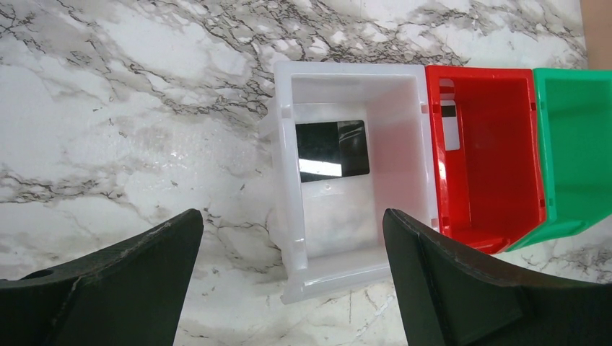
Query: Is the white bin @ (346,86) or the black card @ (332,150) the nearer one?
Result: the white bin
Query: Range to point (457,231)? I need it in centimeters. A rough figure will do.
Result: 34 cm
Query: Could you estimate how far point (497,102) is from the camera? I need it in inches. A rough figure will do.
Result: 12 in
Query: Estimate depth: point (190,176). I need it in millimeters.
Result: 260 mm
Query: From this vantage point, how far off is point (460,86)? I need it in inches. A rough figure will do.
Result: 11 in
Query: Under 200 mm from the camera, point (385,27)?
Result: no
